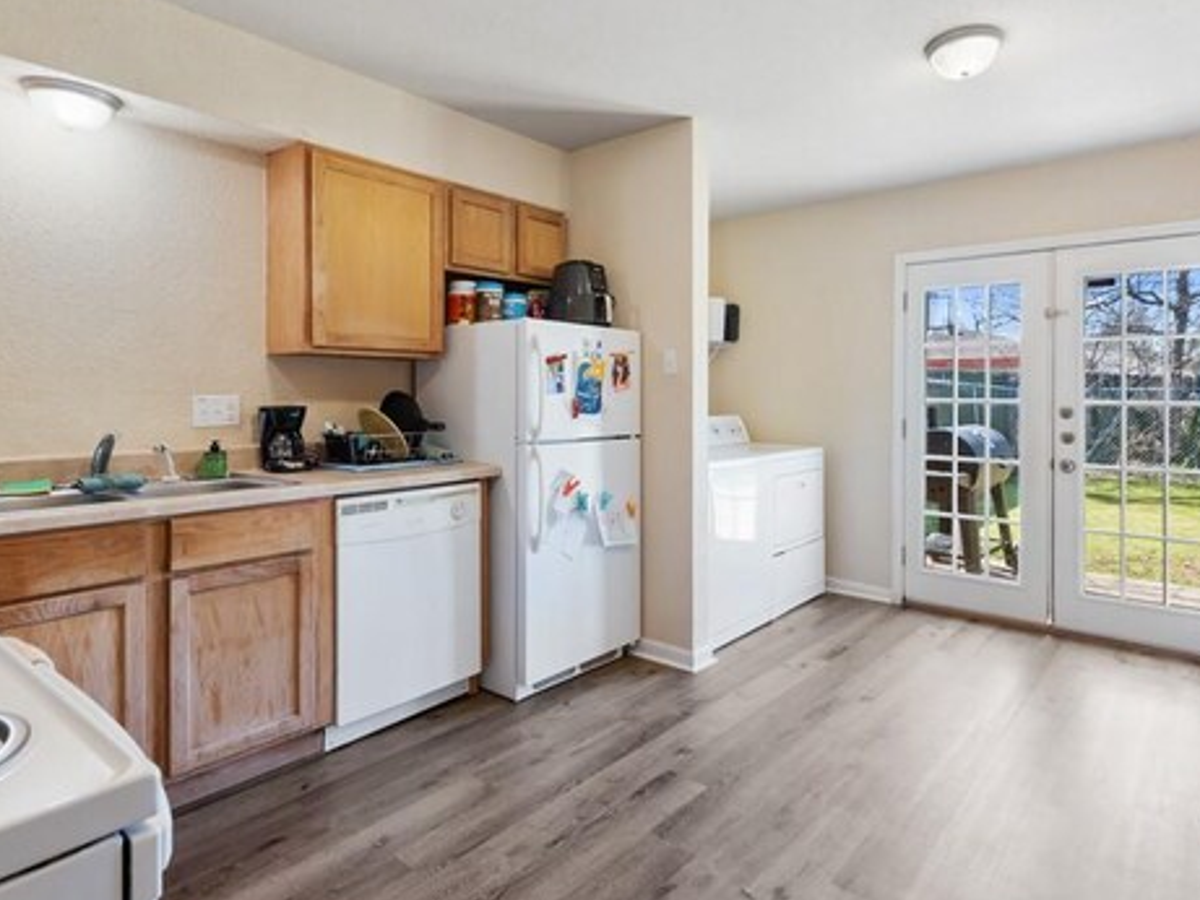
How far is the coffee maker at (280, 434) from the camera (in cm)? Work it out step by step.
Opposite edges: (283, 404), (283, 472)
Physical size ≈ 25.2 cm
Size in the image = 472 - 404 = 68 px
Focal length ≈ 740 px
Distance from the camera = focal length × physical size / size in the image = 740 × 25.2 / 68 = 274.2 cm
